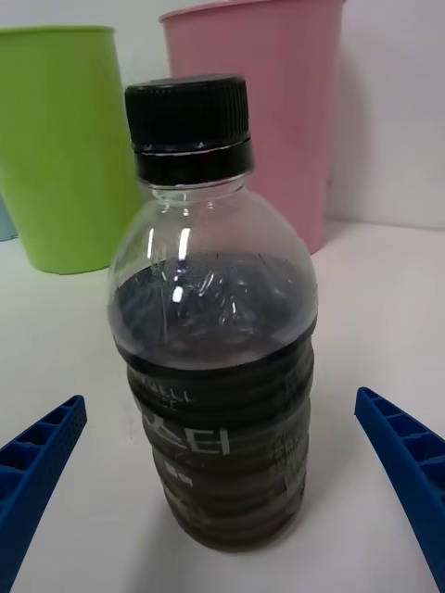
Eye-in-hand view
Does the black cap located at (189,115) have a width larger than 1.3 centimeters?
Yes.
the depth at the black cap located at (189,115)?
8.0 centimeters.
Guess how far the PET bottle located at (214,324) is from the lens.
9.4 centimeters.
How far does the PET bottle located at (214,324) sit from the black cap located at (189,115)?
4.9 centimeters.
